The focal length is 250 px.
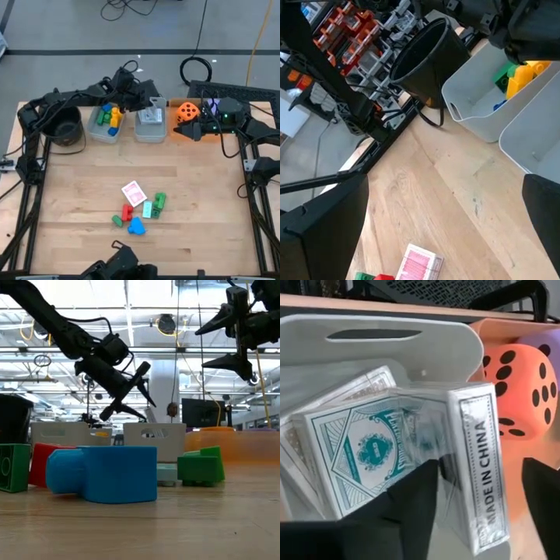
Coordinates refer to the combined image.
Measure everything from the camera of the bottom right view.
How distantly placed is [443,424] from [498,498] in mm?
37

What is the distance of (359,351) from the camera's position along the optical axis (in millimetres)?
167

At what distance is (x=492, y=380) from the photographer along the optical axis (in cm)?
24.2

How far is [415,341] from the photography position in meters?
0.17

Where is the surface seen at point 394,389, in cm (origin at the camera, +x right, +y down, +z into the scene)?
(-1.6, -2.0, 17.4)

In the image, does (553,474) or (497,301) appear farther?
(497,301)

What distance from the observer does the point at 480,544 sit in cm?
9.6

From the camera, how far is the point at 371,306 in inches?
8.05

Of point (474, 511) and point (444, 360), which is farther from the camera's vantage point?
point (444, 360)

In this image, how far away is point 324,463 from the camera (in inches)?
5.60

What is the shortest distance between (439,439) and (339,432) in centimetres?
6.7

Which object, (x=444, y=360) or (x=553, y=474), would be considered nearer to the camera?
(x=553, y=474)

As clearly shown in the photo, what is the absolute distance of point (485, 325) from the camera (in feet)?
0.70

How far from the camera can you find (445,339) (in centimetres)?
16.9

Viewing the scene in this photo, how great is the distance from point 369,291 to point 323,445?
479 mm

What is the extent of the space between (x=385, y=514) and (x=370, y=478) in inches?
3.96

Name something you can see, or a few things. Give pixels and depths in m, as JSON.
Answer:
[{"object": "orange die", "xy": [520, 389], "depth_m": 0.218}, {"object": "playing cards", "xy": [372, 455], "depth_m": 0.161}]

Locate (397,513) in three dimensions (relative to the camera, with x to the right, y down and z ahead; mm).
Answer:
(-5, 23, 63)
